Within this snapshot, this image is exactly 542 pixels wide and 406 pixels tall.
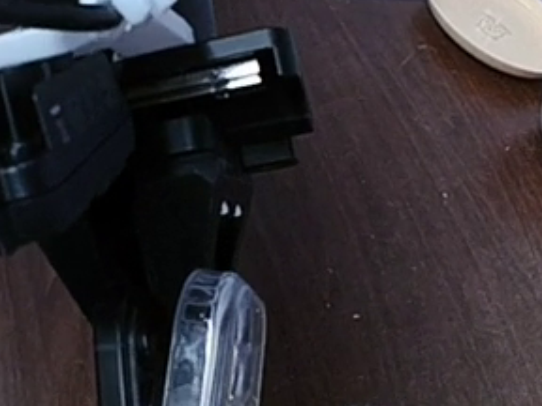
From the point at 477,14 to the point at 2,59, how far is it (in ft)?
2.395

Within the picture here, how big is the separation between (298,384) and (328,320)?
0.173 feet

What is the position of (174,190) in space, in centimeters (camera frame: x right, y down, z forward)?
(-2.3, -0.3, 15.1)

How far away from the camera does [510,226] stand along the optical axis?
53.1cm

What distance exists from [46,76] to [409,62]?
58.5cm

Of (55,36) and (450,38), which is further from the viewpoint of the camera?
(450,38)

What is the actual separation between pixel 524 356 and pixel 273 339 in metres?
0.197

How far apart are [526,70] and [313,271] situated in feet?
1.206

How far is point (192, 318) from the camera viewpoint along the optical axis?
0.137 m

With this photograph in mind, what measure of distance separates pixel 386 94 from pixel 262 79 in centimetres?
45.8

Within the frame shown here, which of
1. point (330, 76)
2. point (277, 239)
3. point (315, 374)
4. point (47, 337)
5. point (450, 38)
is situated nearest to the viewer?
point (47, 337)

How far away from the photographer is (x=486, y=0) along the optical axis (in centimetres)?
73.9

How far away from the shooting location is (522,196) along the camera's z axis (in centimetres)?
55.9

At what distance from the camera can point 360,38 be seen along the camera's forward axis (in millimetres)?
633

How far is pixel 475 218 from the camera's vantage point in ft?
1.719

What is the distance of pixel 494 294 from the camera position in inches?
18.98

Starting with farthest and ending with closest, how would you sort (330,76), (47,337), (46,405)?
1. (330,76)
2. (47,337)
3. (46,405)

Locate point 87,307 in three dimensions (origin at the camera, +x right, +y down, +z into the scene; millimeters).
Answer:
(-47, 28, 160)

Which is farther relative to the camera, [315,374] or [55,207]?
[315,374]

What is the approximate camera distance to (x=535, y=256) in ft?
1.700

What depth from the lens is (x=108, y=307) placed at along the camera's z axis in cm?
14.7

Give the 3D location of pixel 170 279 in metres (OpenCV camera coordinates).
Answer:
(-0.025, 0.019, 0.158)
